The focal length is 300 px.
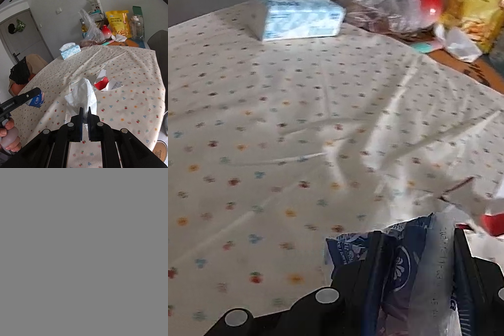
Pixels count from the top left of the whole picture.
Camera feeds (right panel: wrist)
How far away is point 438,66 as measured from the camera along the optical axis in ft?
1.67

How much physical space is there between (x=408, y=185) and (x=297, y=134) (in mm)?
113

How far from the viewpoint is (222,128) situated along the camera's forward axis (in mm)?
265

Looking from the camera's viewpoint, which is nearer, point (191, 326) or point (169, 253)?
point (191, 326)

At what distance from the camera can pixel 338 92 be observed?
14.20 inches

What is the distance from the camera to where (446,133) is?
0.35m

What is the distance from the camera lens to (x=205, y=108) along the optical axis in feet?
0.91

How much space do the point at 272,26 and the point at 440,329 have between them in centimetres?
42.5

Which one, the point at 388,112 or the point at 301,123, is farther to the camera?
the point at 388,112

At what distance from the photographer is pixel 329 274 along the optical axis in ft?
0.63

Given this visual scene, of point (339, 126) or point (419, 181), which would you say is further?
point (339, 126)

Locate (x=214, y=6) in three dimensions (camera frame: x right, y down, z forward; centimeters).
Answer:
(-58.2, -68.3, 113.2)

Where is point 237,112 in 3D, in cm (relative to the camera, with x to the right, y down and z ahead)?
(-9.9, -5.2, 28.6)

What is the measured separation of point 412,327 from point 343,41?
47.1 cm

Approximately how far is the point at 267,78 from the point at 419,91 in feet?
0.73

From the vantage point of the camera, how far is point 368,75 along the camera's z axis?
1.357 ft

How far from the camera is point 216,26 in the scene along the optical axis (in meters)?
0.42

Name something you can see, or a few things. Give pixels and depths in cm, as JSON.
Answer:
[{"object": "blue tissue packet", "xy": [403, 281], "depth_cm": 9.8}]
